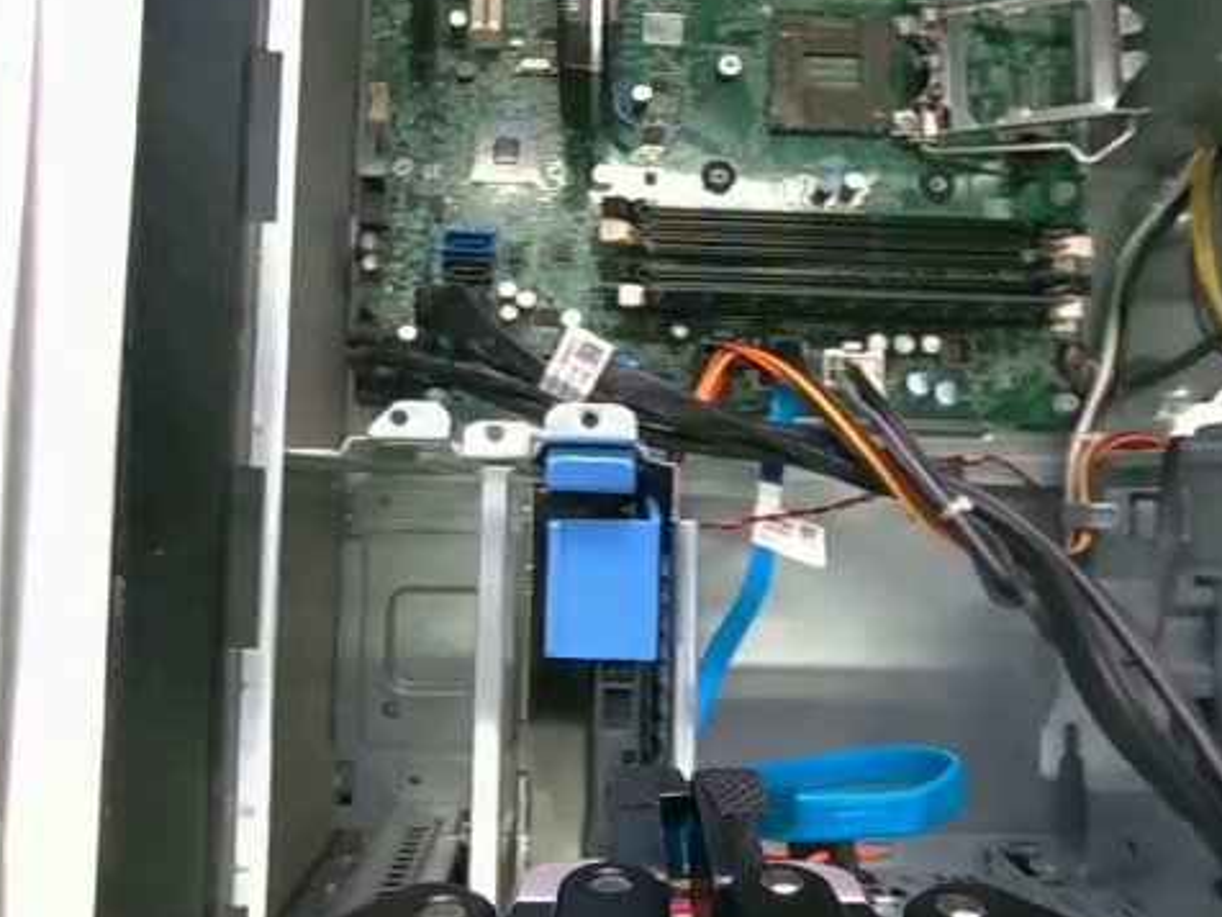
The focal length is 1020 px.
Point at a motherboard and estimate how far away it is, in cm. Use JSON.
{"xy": [650, 88], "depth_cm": 34.4}
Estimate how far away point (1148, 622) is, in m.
0.273
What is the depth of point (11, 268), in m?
0.349
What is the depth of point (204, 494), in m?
0.174
